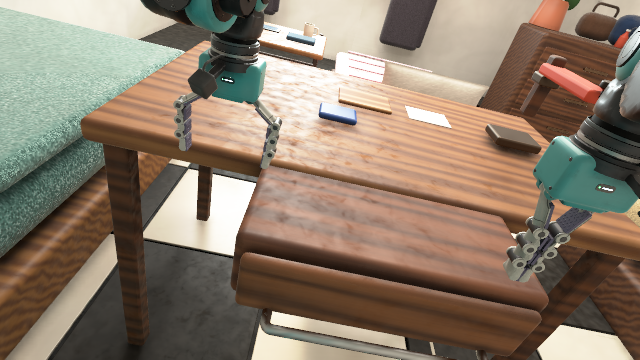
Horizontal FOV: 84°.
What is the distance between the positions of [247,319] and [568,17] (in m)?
4.740

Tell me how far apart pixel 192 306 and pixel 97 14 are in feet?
8.657

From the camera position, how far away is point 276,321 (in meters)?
1.263

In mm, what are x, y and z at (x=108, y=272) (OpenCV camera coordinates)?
(-757, 331, 1276)

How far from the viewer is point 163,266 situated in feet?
4.424

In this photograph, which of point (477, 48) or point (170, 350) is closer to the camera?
point (170, 350)

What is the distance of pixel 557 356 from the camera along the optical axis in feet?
4.626

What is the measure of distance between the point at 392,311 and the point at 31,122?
1116 millimetres

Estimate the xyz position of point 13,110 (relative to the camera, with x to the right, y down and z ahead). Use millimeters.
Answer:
(-906, -205, 1053)

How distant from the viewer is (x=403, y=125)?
0.987m

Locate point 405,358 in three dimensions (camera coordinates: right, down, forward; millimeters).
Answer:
(132, 275, 549)

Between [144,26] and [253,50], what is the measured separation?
146.30 inches

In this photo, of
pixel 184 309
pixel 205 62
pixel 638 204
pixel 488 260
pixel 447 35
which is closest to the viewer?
pixel 205 62

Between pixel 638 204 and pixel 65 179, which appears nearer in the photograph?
pixel 65 179

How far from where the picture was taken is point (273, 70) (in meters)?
1.129

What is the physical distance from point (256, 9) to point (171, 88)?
1.641 feet

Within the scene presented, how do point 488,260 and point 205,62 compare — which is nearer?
point 205,62

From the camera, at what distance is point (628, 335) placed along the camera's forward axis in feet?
4.995

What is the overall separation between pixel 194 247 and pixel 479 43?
4.128 m

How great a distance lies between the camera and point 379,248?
559 millimetres

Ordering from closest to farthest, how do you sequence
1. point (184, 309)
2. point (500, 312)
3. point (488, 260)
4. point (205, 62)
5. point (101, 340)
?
point (205, 62)
point (500, 312)
point (488, 260)
point (101, 340)
point (184, 309)

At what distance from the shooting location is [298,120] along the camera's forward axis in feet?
2.825

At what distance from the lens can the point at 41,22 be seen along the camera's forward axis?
170.9cm
